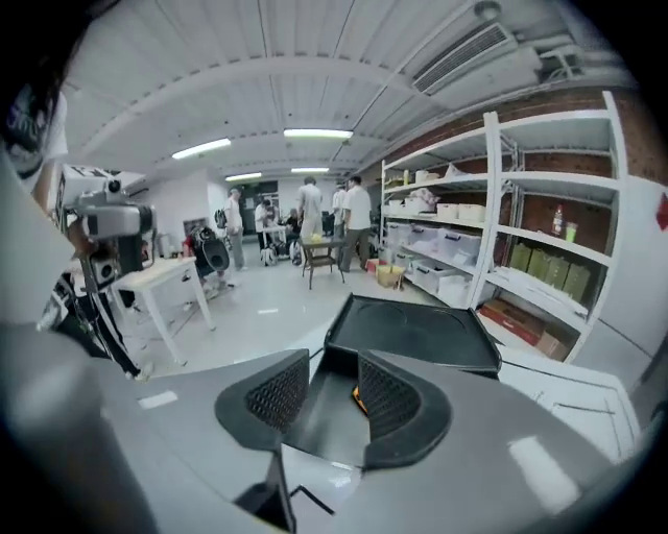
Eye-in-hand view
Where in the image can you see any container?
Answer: (416, 335)
